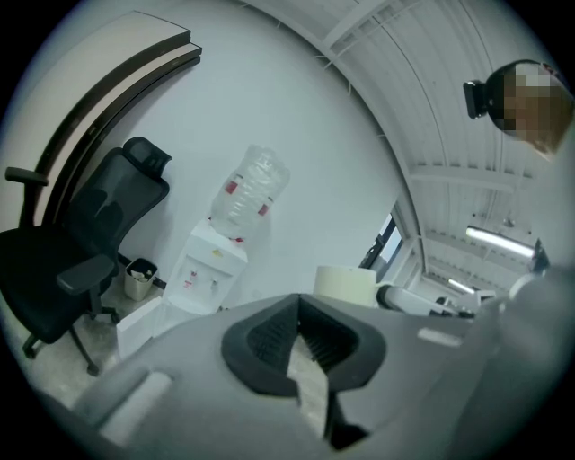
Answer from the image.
farther object (the spot at pixel 396,204 | the spot at pixel 218,226): spot at pixel 396,204
the spot at pixel 254,105 depth estimate (metres): 0.80
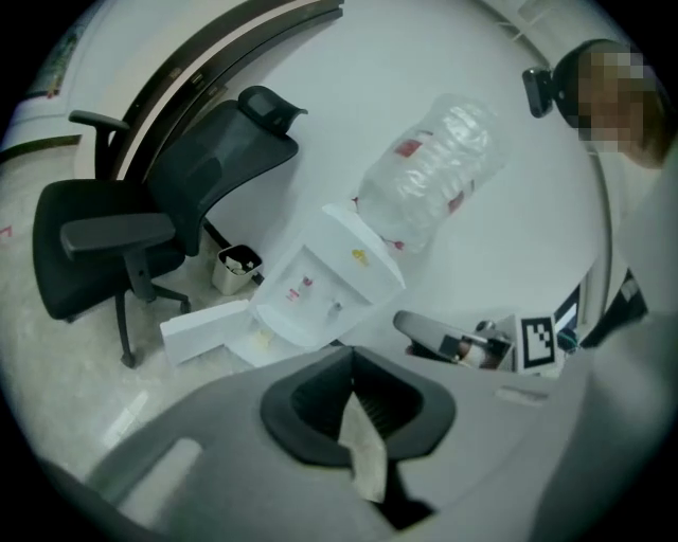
farther object (the spot at pixel 463,358 | the spot at pixel 411,272): spot at pixel 411,272
the spot at pixel 306,140 depth estimate (metres): 0.65
